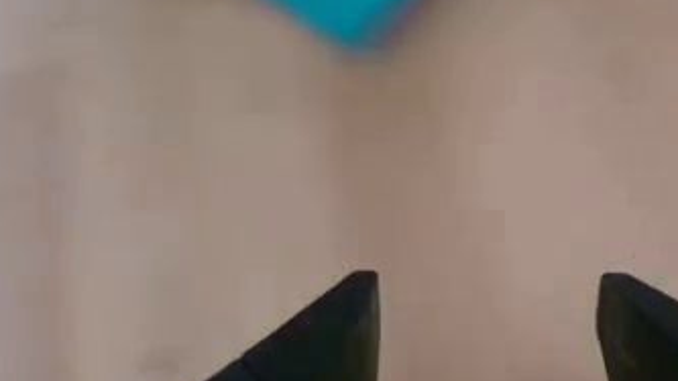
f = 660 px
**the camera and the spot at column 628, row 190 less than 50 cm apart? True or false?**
true

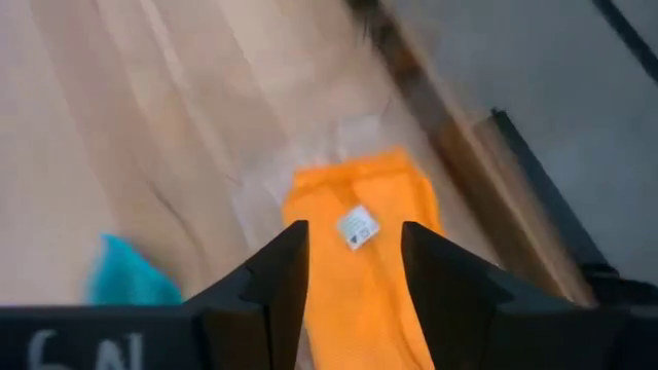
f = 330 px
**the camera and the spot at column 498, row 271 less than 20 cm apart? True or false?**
true

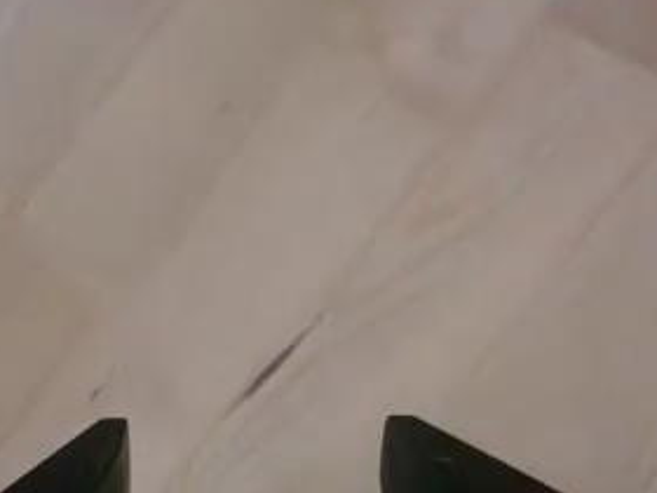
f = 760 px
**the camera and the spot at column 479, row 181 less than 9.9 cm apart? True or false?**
false

